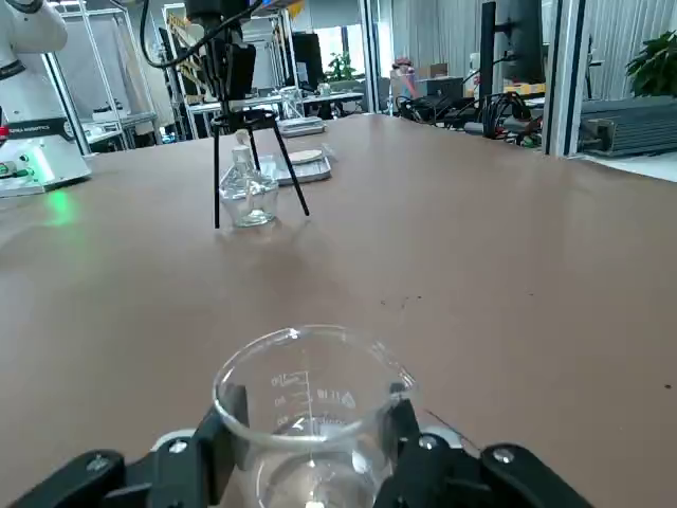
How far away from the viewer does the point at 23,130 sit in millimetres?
903

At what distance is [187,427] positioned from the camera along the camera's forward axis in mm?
218

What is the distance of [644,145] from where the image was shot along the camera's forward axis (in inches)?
26.32

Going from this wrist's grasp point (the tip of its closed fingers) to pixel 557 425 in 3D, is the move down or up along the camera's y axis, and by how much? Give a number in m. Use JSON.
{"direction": "down", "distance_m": 0.026}

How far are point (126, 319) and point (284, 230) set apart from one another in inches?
8.29

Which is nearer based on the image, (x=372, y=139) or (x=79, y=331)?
(x=79, y=331)

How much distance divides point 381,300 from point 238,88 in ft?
0.973

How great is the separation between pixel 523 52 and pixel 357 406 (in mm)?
1353

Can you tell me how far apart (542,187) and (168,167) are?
0.890 meters

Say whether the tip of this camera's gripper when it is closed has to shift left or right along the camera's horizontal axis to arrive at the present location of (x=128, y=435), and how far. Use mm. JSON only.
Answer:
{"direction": "left", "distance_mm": 104}

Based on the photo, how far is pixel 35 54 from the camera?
2.956 ft

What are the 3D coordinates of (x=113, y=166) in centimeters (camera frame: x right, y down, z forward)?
(-66.6, -26.2, 119.7)

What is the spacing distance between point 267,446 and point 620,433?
16.3 cm

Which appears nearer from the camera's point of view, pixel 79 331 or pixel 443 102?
pixel 79 331

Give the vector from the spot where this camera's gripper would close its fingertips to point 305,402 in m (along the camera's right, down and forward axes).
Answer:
(-0.007, 0.011, 0.028)

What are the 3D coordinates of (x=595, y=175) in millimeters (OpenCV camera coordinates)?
(355, -112, 566)

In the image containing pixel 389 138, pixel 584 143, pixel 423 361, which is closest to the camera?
pixel 423 361

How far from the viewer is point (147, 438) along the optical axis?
214 millimetres

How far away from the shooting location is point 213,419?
123 mm

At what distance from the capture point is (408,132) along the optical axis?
1122 millimetres

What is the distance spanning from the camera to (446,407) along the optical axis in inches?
8.31

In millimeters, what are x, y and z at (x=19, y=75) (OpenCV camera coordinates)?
(-683, -384, 869)

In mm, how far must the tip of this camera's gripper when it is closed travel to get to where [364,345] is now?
36

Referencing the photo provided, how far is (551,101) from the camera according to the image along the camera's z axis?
0.638 metres

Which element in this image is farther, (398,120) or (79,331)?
(398,120)

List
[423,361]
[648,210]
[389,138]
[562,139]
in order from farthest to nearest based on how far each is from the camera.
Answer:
[389,138]
[562,139]
[648,210]
[423,361]

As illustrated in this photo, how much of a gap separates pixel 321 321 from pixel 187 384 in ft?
0.326
